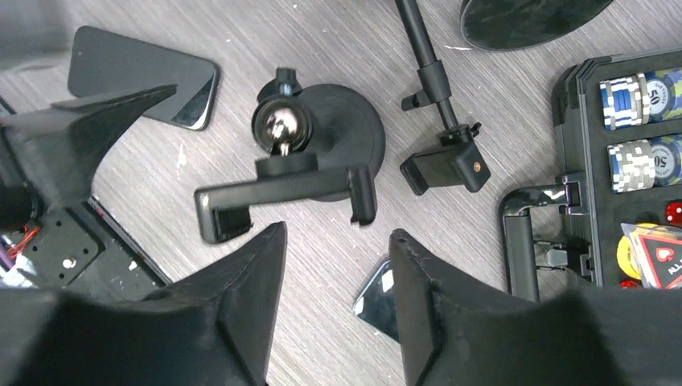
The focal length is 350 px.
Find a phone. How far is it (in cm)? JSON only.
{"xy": [119, 63], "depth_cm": 34.2}
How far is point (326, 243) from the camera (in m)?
0.355
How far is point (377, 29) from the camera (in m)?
0.330
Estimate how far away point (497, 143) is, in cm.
33.3
